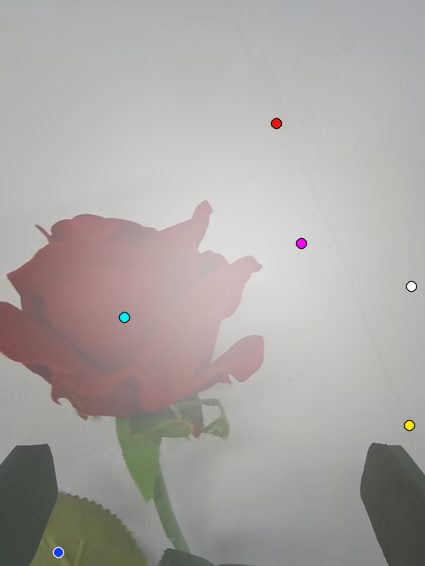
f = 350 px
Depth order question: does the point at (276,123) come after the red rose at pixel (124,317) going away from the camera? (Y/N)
Y
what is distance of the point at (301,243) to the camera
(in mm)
about 171 mm
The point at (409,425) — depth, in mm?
about 158 mm
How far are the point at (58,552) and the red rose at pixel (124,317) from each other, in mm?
about 107 mm
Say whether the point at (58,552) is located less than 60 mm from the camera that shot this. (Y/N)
N
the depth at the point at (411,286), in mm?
about 172 mm
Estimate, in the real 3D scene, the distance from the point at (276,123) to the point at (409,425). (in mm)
about 163 mm
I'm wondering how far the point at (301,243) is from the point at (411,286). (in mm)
about 59 mm
